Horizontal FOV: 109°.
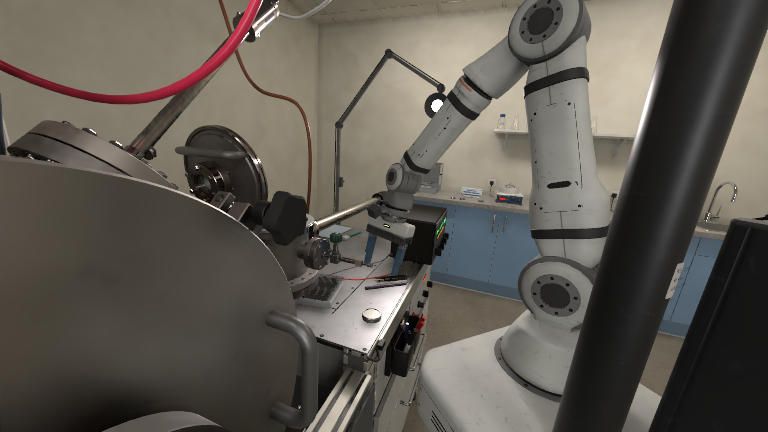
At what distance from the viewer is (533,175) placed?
44.6 centimetres

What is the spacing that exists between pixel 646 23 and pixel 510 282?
248.1cm

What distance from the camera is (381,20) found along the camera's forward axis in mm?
3018

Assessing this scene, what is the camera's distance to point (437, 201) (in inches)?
102.33

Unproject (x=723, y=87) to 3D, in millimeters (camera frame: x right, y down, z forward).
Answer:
(233, -88, 188)

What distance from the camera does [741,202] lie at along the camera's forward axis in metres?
2.336

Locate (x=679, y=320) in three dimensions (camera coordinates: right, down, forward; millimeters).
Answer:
(2350, 831, 2177)

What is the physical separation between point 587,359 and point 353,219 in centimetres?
345.0

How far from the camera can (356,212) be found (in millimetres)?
1028

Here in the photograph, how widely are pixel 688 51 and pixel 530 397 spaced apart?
0.461 meters

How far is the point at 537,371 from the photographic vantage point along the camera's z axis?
0.435 meters

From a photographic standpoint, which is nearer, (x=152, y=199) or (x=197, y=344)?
(x=152, y=199)

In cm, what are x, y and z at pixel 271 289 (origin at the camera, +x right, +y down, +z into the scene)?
(-11.6, 7.6, 28.2)

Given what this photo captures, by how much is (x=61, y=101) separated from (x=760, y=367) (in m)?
2.437

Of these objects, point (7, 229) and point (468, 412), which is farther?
point (468, 412)

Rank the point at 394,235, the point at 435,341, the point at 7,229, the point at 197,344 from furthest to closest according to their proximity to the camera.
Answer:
1. the point at 435,341
2. the point at 394,235
3. the point at 197,344
4. the point at 7,229

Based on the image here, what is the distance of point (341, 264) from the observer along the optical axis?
1.010 m

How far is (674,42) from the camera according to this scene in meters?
0.203

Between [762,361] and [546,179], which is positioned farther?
[546,179]

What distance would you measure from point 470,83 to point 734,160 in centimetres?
333.1

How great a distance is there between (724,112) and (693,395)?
280 mm

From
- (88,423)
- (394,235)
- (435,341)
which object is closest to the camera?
(88,423)

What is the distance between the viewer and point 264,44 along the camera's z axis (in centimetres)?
257.7
